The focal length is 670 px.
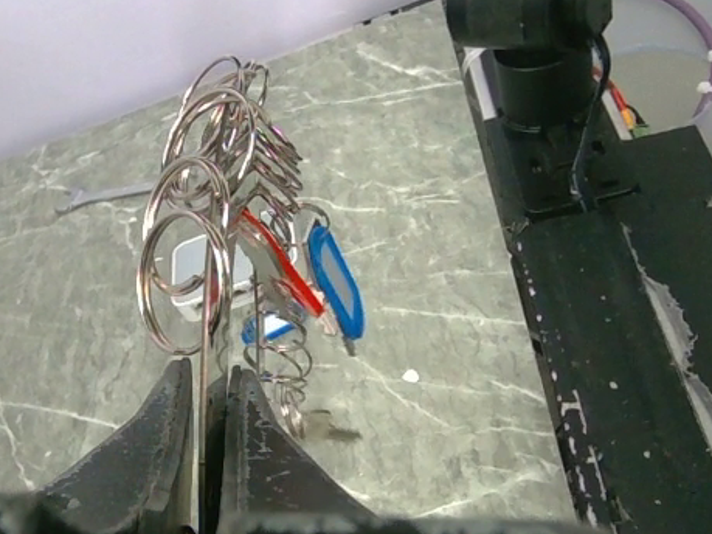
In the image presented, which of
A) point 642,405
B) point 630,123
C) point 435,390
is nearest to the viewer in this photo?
point 642,405

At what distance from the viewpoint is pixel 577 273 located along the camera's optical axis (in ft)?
1.42

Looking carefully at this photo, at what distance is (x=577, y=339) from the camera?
405 millimetres

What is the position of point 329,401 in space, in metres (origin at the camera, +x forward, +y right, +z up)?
(0.426, -0.018, -0.086)

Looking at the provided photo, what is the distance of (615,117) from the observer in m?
0.51

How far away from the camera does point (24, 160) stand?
0.77 meters

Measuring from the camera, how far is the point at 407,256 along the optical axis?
486 millimetres

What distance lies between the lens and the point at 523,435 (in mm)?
378

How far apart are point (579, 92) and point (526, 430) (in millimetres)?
234

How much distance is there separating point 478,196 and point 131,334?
0.29 metres

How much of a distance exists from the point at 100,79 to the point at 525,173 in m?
0.55

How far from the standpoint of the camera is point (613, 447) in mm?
360

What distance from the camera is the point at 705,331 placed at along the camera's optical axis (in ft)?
1.26

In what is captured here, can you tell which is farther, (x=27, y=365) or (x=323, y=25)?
(x=323, y=25)

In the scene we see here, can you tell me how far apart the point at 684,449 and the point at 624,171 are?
0.624 feet

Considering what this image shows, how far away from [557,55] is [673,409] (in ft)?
0.75

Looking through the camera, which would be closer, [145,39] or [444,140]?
[444,140]

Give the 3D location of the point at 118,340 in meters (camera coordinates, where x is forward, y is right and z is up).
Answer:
(0.519, -0.193, -0.060)

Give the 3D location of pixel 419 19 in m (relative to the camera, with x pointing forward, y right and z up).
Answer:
(0.680, 0.058, 0.239)

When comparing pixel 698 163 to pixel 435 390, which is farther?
pixel 698 163

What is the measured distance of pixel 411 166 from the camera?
1.791 ft

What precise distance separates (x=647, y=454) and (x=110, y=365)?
1.206ft

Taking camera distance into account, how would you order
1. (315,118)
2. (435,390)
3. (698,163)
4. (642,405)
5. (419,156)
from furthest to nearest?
(315,118) → (419,156) → (698,163) → (435,390) → (642,405)
